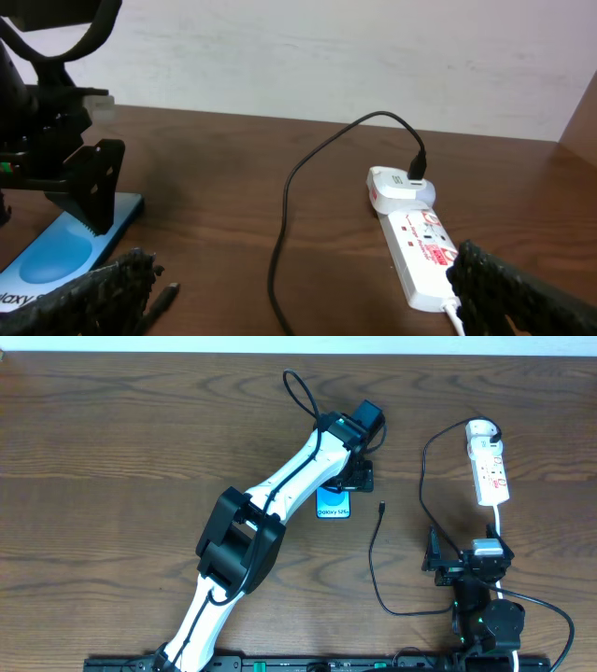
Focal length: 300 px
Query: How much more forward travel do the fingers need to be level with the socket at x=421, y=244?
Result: 0.173 meters
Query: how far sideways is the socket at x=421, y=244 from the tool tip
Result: 0.125 meters to the right
